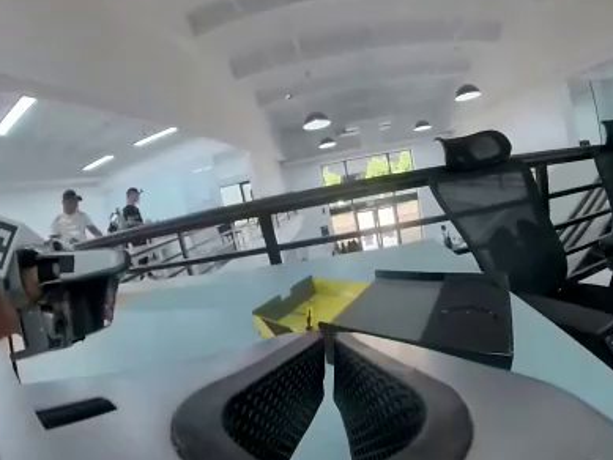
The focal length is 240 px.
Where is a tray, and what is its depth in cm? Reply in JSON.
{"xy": [298, 303], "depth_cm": 54.1}
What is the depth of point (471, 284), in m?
0.345
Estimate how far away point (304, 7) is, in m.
2.887
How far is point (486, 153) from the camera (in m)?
0.831
